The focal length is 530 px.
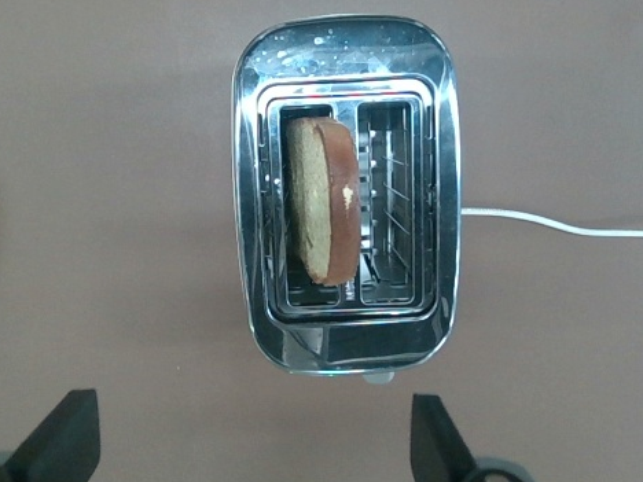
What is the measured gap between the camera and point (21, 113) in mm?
515

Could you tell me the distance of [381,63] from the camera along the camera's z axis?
344 mm

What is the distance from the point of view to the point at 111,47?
50.5cm

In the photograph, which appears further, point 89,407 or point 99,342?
point 99,342

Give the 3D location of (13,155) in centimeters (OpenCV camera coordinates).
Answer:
(-31.6, -8.7, 52.4)

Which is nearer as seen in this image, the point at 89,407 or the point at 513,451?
the point at 89,407

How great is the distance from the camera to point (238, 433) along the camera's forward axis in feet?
1.946

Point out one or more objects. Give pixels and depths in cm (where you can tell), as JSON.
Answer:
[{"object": "white cord", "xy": [595, 232]}, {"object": "bread", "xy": [322, 214], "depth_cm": 32.1}, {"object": "toaster", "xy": [346, 342], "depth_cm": 38.1}]

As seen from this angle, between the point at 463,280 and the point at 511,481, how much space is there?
18.60 inches

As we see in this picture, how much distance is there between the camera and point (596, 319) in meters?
0.582

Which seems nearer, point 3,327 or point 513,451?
point 3,327

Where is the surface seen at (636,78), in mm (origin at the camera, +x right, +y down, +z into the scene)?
(313, -162, 532)

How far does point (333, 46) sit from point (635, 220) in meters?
0.399

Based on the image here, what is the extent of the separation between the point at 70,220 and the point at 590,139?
53.8 centimetres

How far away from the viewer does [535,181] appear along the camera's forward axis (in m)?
0.549

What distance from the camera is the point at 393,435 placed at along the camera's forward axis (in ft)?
1.969

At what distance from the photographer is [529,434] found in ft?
1.986

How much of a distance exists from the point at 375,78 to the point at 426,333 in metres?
0.180
